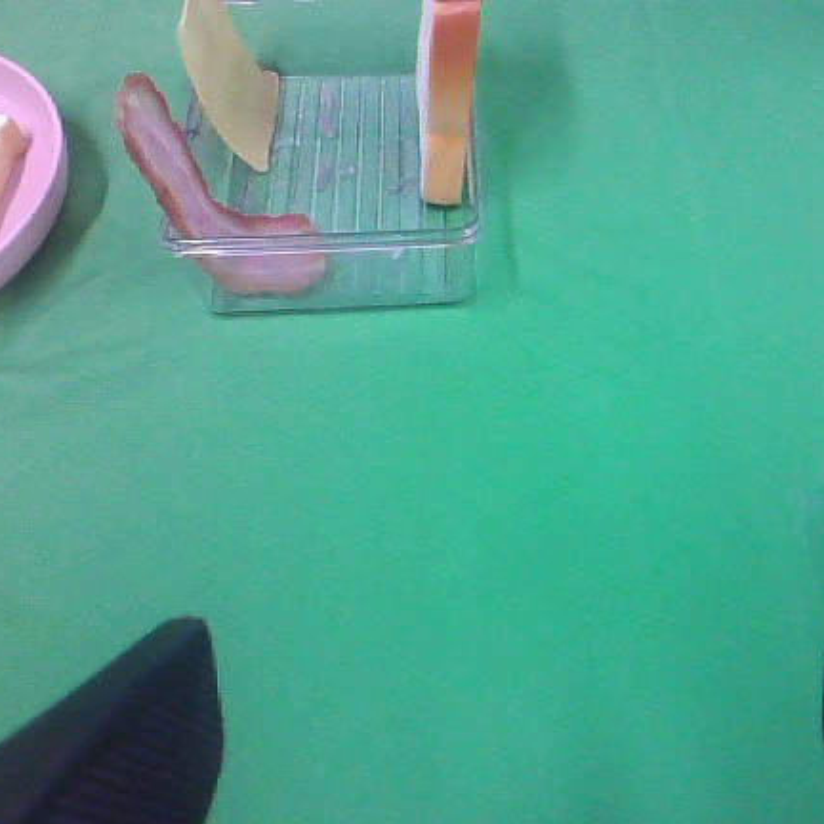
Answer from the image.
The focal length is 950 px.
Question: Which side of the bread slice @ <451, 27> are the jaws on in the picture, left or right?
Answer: right

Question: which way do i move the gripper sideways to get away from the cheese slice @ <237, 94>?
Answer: right

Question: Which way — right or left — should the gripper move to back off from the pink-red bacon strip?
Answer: right

